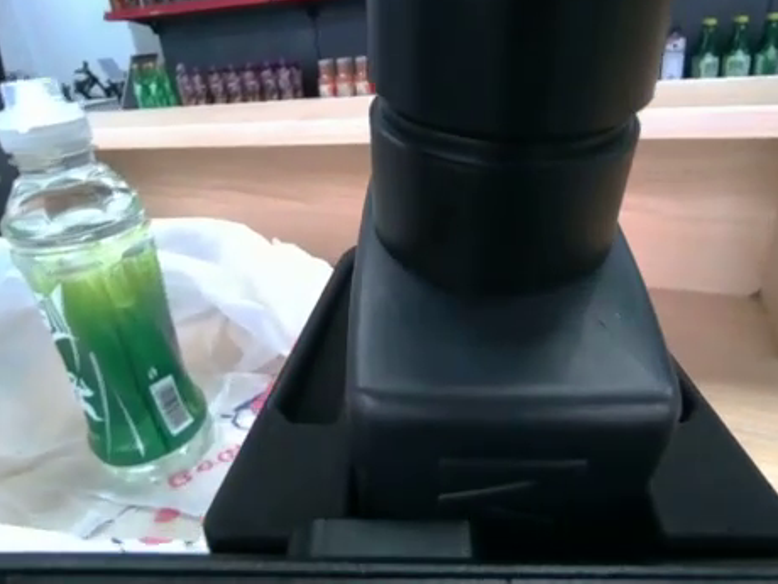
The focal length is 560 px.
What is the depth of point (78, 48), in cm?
283.8
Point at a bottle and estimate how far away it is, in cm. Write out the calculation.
Location: (100, 341)
Edge pixels: (22, 99), (176, 469)
Apparent size = sqrt((176 - 22)**2 + (469 - 99)**2) = 401 px
Real size ~ 21.2 cm
Distance from the camera = focal length * real size / apparent size = 560 * 21.2 / 401 = 29.6 cm
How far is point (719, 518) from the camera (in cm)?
6.4
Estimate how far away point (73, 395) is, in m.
0.361
